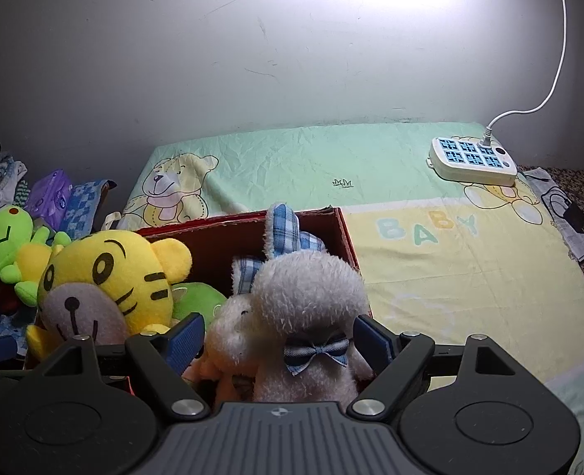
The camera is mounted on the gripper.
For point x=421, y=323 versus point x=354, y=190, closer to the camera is point x=421, y=323.
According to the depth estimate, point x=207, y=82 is 0.526 meters from the camera.
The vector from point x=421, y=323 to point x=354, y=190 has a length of 0.233 meters.
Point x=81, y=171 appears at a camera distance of 0.636 meters.
